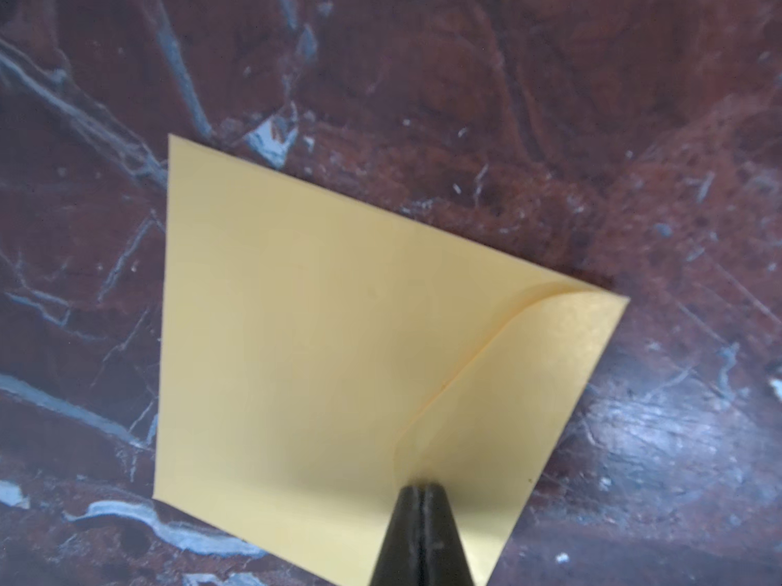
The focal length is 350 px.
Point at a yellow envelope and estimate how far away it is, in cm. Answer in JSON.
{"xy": [374, 354], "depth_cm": 8.8}
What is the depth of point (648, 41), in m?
0.06
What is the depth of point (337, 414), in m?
0.10
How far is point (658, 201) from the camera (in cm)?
6.9
